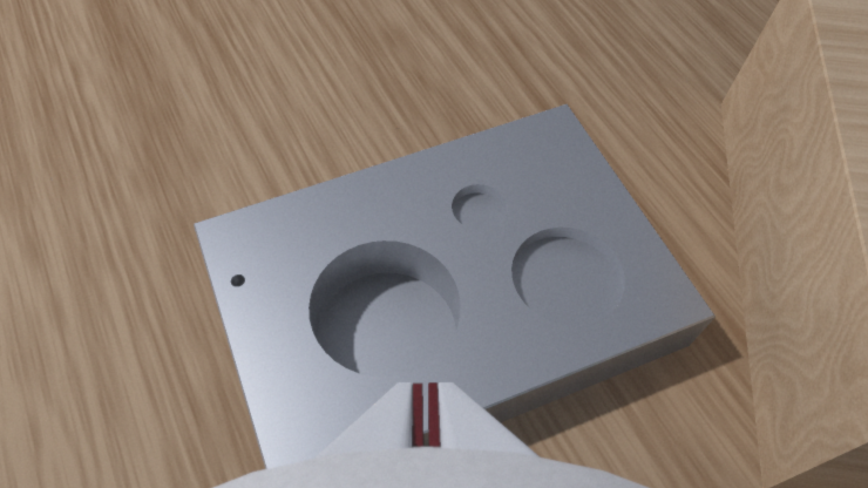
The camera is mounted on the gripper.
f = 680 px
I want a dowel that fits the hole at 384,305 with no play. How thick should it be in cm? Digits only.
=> 4
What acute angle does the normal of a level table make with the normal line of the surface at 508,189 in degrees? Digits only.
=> 1
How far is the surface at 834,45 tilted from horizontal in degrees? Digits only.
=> 0
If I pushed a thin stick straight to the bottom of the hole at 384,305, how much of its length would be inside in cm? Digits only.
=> 2
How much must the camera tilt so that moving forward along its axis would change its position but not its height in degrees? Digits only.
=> 58
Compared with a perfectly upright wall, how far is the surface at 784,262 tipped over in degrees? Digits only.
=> 0
